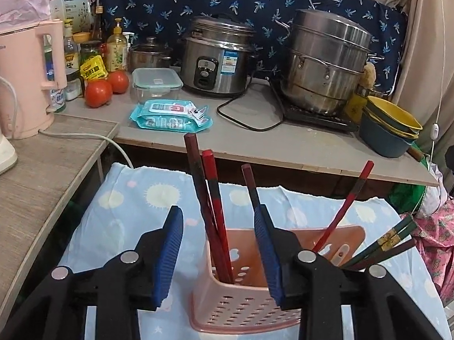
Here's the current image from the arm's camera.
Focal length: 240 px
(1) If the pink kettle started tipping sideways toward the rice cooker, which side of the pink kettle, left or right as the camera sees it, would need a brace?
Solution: right
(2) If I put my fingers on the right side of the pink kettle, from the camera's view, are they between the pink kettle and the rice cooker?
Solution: yes
